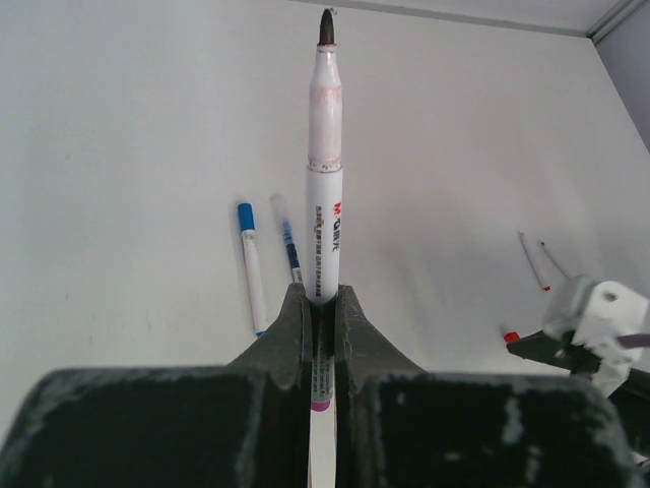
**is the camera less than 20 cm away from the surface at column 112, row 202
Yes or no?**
no

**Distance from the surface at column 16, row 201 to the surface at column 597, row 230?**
74.8 cm

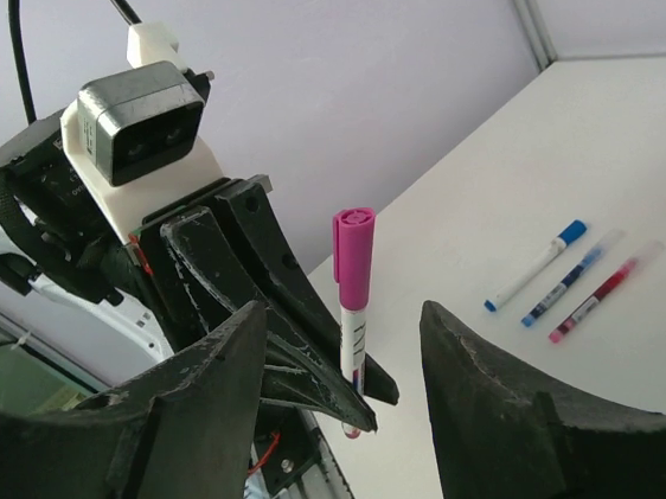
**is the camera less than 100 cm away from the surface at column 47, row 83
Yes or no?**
yes

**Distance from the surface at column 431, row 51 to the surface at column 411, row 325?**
52.3 cm

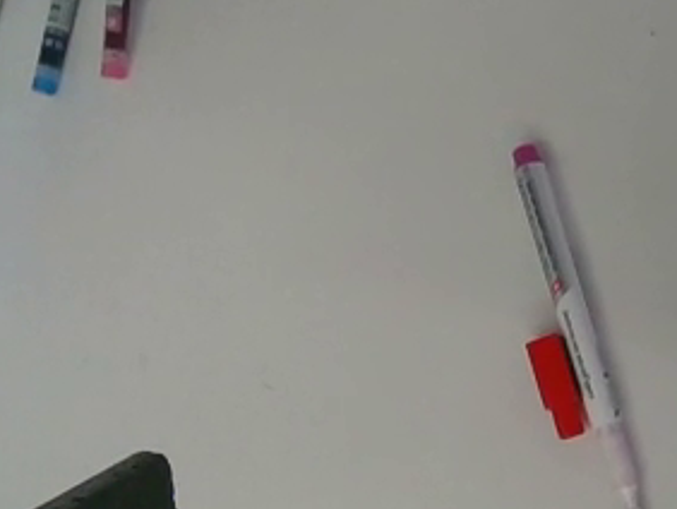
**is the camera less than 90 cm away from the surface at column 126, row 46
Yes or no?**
yes

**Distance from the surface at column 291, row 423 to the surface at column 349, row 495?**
3.6 cm

